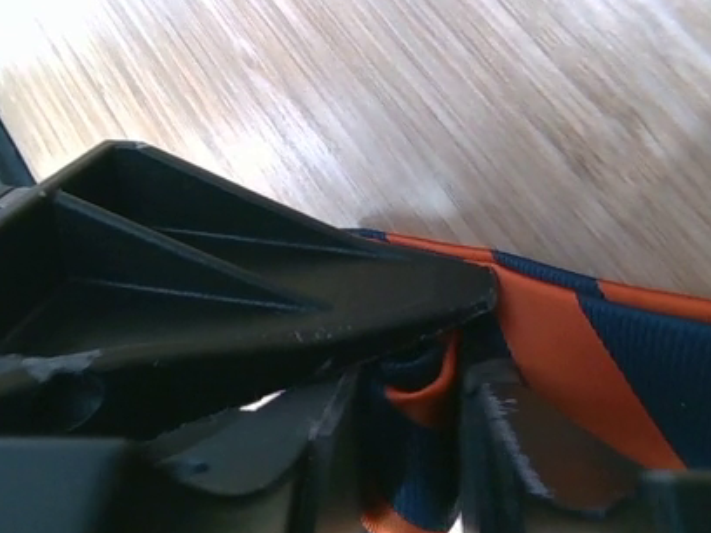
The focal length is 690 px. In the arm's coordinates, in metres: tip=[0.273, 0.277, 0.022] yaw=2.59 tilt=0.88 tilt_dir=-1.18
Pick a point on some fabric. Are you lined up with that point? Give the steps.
Fabric: at (687, 382)
Going straight down, the gripper lands at: (449, 322)
Offset right in the image: about 0.058 m
Offset up in the image: about 0.013 m, ignoring height (the point only appears below the landing spot because of the viewpoint)
Image right, in the arm's axes = (cos(yaw), sin(yaw)) = (cos(2.59), sin(2.59)) = (-0.852, 0.524)
Image up, in the arm's axes = (-sin(yaw), cos(yaw)) = (-0.524, -0.852)
Move = offset right * image right + offset up * image up = 0.058 * (-0.852, 0.524) + 0.013 * (-0.524, -0.852) = (-0.056, 0.019) m
New position = tip + move = (0.273, 0.277) + (-0.056, 0.019) = (0.217, 0.296) m
Distance to move = sqrt((-0.056)^2 + 0.019^2) = 0.059 m
Lined up (within 0.02 m)? 0.059 >= 0.02, so no
